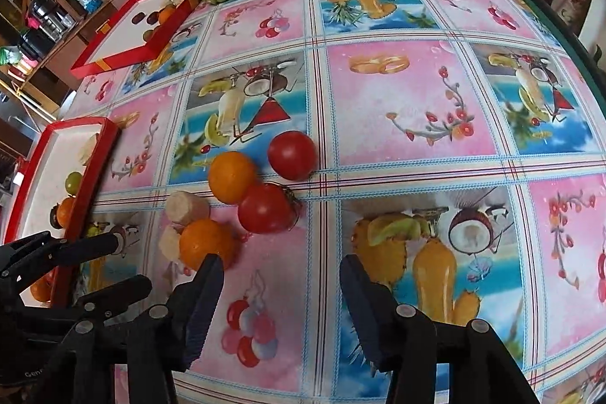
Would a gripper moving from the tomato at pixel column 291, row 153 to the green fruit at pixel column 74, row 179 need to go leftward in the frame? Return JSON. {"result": "yes"}
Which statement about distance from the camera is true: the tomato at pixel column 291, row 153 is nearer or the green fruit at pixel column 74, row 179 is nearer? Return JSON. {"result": "the tomato is nearer"}
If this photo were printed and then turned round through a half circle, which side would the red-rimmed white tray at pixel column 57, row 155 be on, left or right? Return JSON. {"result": "right"}
